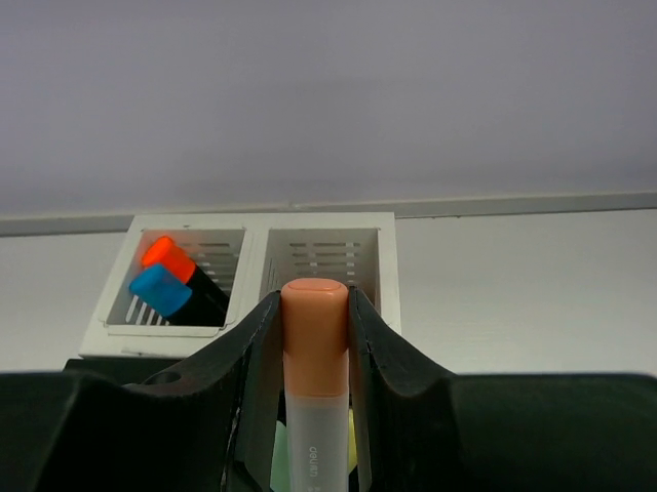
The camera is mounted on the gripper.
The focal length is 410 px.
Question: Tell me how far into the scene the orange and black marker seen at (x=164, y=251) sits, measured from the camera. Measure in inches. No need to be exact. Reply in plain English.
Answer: Approximately 11 inches.

